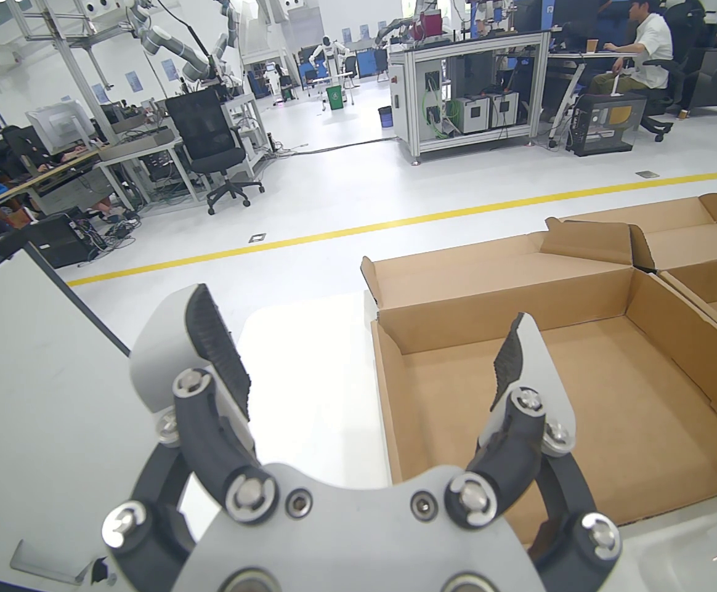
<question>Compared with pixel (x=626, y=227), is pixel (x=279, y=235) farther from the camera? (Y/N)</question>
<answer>Y</answer>
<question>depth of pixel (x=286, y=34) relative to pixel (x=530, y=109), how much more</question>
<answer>The gap is 2.80 m.</answer>
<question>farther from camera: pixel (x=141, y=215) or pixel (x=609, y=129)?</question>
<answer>Pixel (x=141, y=215) is deeper.</answer>
